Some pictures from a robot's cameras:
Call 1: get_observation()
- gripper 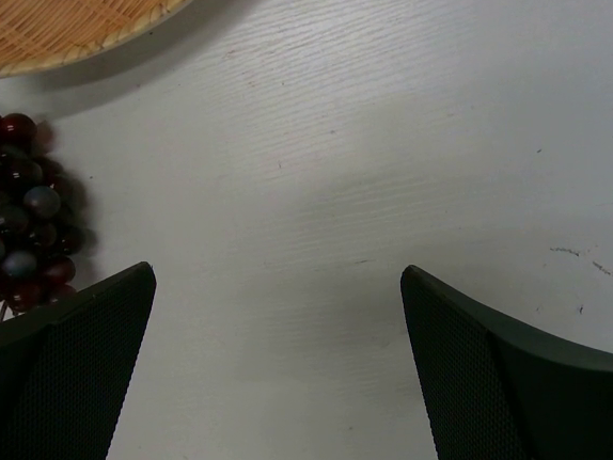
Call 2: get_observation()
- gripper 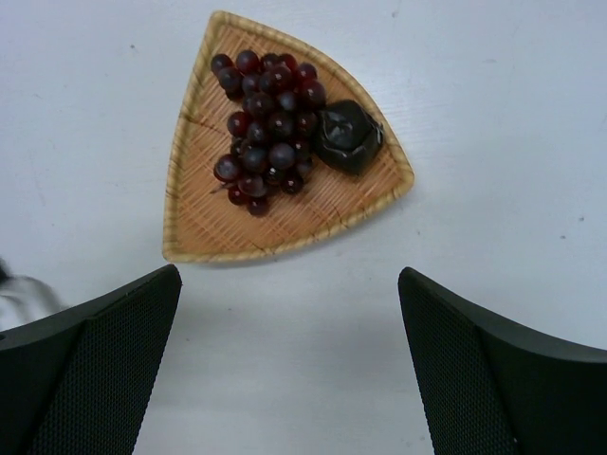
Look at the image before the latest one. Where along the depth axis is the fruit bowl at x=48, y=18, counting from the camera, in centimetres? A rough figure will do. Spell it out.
twenty-four centimetres

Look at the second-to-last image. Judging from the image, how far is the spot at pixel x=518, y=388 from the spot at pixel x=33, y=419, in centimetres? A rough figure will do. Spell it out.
nine centimetres

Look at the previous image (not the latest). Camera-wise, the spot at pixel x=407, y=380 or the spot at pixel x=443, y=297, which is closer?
the spot at pixel x=443, y=297

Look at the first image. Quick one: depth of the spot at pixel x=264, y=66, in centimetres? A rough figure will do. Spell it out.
twenty-five centimetres

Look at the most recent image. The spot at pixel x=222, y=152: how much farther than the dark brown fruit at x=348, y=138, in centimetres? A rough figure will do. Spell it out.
seven centimetres

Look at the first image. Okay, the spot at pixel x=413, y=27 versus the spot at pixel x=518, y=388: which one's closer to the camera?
the spot at pixel x=518, y=388

